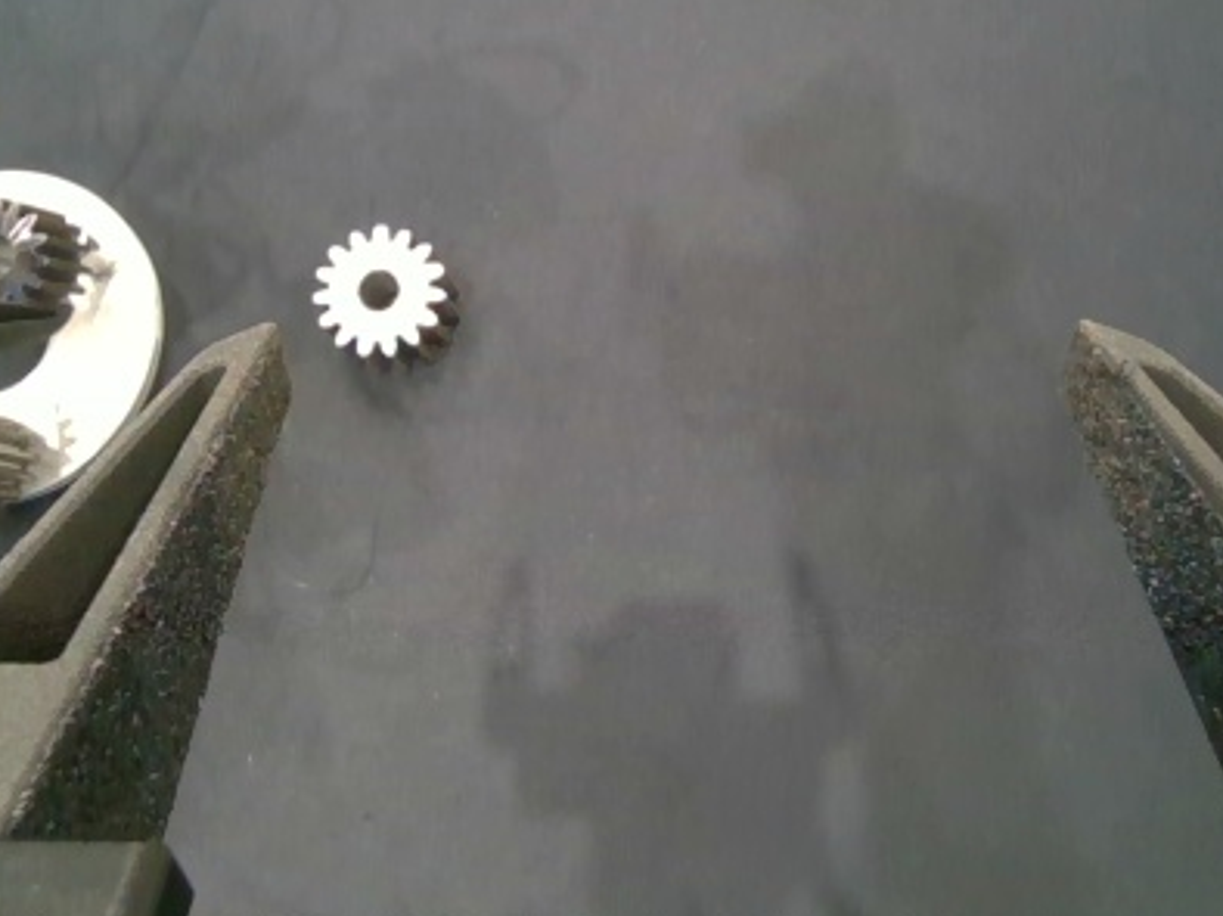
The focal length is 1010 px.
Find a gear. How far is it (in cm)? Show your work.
Location: (386, 293)
Edge pixels: (320, 320), (446, 278)
Size in pixels = √((446 - 320)² + (320 - 278)²) = 133 px
Actual size ≈ 5.0 cm
Distance from the camera = focal length × actual size / size in pixels = 1010 × 5.0 / 133 = 38.0 cm
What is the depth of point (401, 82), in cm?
41.9
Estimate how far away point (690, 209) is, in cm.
40.2
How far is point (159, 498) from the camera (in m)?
0.093
